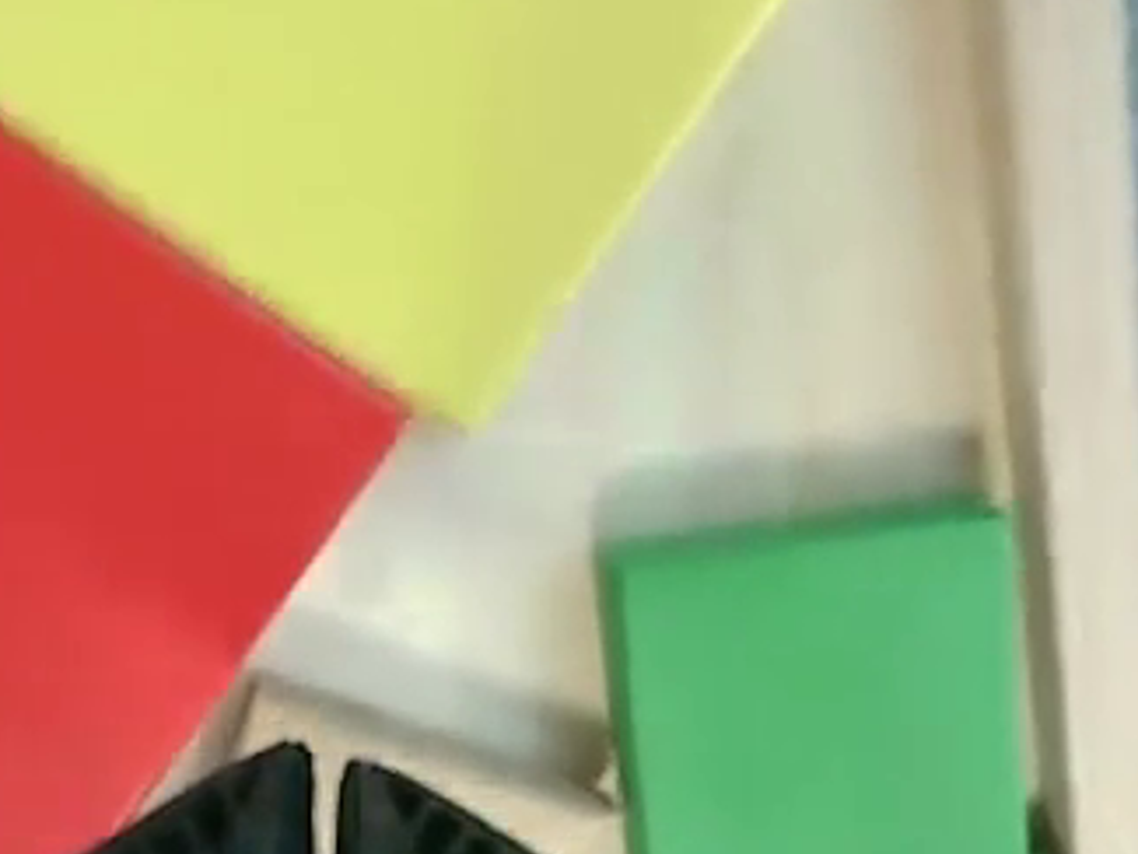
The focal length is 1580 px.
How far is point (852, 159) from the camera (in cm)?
13.7
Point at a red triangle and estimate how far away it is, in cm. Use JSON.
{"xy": [33, 519], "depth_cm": 13.1}
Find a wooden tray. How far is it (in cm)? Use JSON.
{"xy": [1080, 288], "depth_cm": 13.4}
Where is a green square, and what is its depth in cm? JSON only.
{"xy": [817, 712], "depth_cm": 13.8}
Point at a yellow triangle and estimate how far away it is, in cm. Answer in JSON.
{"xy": [400, 29], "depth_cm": 12.5}
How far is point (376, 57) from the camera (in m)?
0.125
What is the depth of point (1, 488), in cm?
13.1
